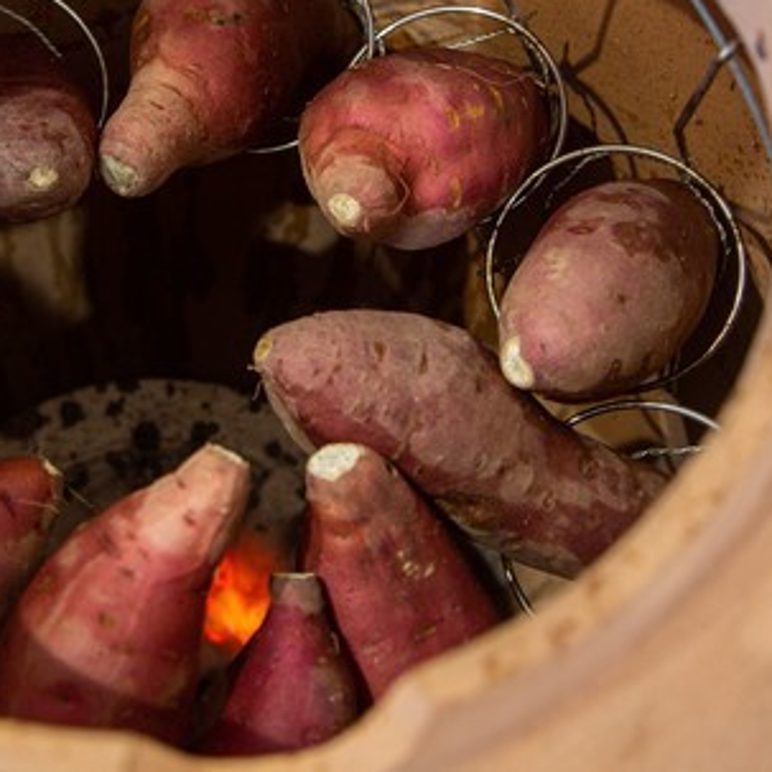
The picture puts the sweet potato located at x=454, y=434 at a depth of twenty-nine inches.
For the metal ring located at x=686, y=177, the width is three inches.
